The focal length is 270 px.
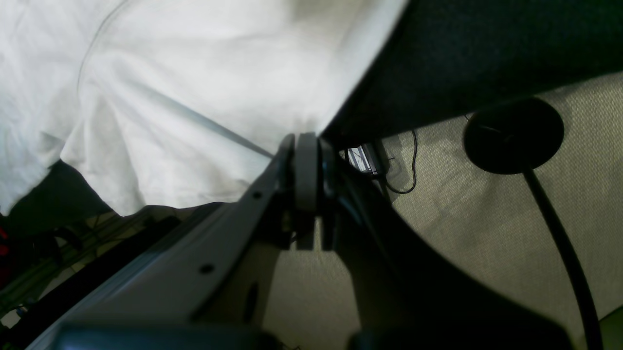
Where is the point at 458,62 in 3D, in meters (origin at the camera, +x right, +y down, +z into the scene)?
(0.046, -0.035, 0.083)

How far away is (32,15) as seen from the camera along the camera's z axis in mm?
156

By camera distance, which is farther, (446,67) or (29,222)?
(29,222)

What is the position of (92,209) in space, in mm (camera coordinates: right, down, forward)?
(-207, 32, 249)

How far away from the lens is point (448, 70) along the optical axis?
3.38 inches

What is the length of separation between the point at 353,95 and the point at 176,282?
0.083m

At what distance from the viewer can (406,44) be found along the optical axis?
0.285 feet

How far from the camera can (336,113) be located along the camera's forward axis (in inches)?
4.14

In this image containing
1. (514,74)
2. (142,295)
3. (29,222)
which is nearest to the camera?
(142,295)

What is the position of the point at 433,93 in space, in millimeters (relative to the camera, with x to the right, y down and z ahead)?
(42, -29, 93)

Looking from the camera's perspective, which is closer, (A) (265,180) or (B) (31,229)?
(A) (265,180)

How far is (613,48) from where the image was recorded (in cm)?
6.7

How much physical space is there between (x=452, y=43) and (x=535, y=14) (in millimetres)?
20

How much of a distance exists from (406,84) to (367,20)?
0.025 meters

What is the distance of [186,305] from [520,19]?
0.347 ft

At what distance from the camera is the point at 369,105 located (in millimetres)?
104

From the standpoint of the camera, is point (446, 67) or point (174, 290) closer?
point (174, 290)

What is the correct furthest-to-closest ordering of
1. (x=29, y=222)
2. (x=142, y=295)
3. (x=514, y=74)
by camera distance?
(x=29, y=222), (x=514, y=74), (x=142, y=295)

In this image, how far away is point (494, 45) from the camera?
0.253 ft

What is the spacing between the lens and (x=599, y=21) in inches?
2.58

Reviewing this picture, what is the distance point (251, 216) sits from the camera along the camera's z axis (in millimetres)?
75

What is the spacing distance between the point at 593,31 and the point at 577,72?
1.1 cm

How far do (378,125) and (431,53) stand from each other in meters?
0.031
